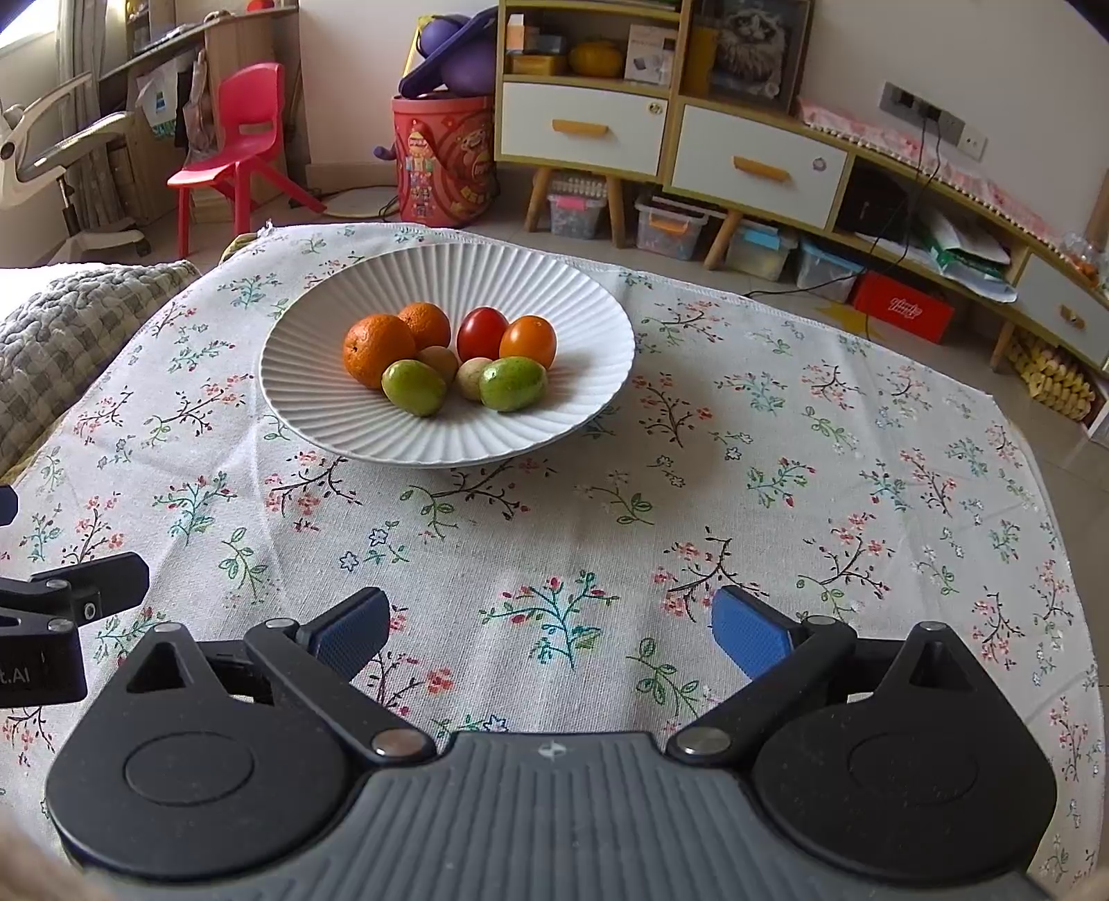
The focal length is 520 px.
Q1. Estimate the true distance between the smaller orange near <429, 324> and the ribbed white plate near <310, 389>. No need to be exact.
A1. 77mm

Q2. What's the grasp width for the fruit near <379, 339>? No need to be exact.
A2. 39mm

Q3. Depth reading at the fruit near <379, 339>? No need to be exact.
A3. 251mm

